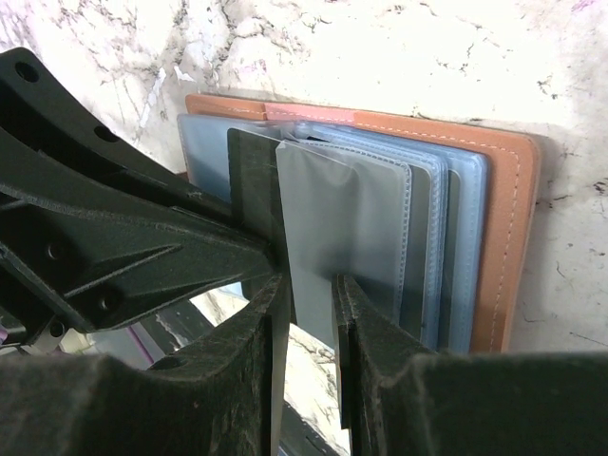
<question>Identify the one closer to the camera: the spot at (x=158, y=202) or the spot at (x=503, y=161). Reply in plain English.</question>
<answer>Comparing the spot at (x=158, y=202) with the spot at (x=503, y=161), the nearer to the camera is the spot at (x=503, y=161).</answer>
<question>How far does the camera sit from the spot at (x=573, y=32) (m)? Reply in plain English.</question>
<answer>The depth at the spot at (x=573, y=32) is 0.080 m.</answer>
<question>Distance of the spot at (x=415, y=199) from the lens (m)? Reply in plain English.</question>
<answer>Relative to the camera, the spot at (x=415, y=199) sits at a depth of 0.110 m.</answer>
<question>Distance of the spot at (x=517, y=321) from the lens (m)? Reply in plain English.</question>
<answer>In camera coordinates, the spot at (x=517, y=321) has a depth of 0.113 m.</answer>
